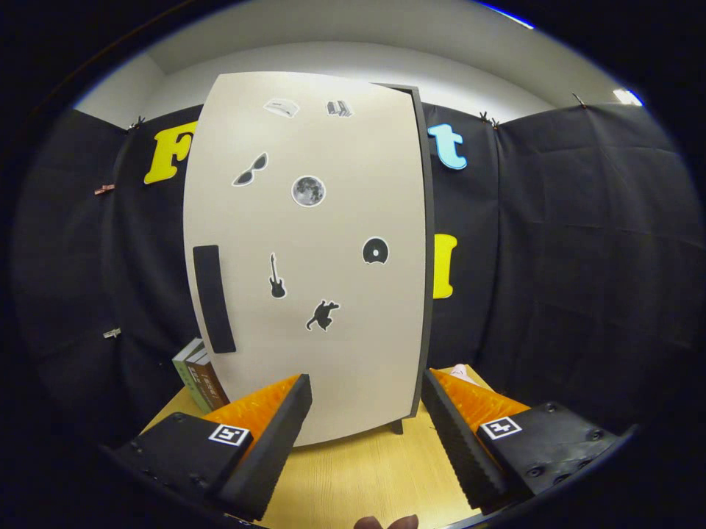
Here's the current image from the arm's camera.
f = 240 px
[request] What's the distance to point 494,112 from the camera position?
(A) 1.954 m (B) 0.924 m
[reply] B
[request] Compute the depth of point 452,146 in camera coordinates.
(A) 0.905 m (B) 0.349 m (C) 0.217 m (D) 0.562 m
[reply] A
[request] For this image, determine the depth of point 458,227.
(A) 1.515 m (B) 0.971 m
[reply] B
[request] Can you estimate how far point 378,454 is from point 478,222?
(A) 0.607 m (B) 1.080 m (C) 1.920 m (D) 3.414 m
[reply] B
